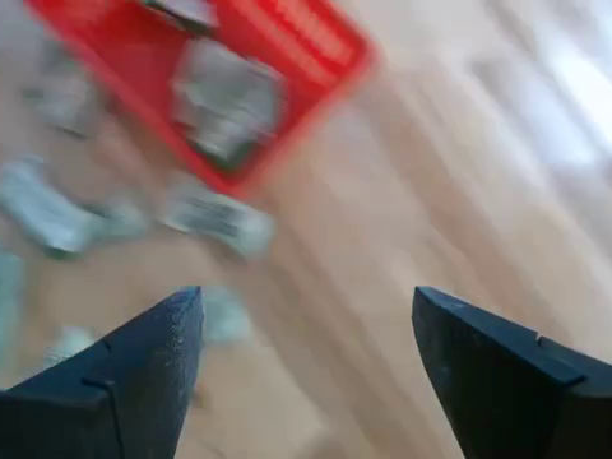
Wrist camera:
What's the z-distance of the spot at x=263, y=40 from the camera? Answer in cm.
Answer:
26.0 cm
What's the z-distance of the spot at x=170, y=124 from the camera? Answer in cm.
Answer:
24.2 cm
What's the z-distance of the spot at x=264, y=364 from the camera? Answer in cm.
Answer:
23.8 cm
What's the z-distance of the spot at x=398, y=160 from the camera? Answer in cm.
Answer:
27.7 cm
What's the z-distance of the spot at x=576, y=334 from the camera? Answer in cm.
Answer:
29.1 cm
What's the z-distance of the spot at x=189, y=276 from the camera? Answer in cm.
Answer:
23.4 cm
